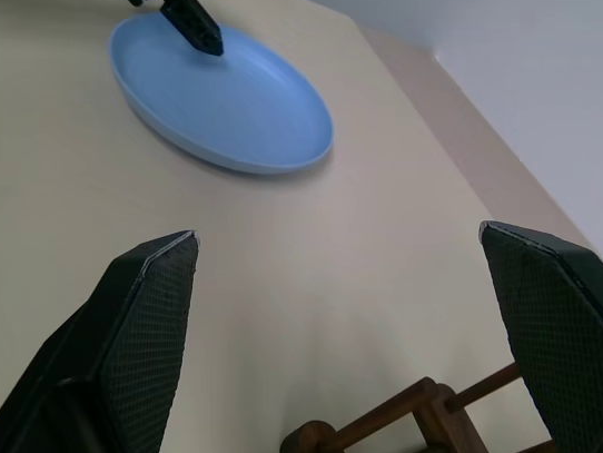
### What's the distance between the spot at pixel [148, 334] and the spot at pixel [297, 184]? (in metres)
about 0.295 metres

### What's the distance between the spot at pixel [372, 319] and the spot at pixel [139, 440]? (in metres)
about 0.249 metres

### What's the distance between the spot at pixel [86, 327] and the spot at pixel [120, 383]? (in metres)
about 0.009 metres

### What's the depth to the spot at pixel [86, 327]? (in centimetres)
about 6.3 centimetres

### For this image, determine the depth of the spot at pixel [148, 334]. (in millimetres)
about 72 millimetres

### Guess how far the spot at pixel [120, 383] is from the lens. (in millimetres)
about 62 millimetres

